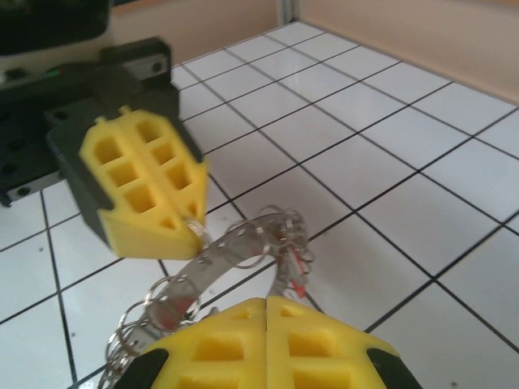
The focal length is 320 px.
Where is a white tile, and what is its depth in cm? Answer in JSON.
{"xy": [426, 220], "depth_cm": 32.6}
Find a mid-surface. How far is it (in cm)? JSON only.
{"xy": [395, 158], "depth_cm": 39.3}
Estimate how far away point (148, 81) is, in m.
0.172
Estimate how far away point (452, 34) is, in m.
0.496
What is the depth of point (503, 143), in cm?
38.8
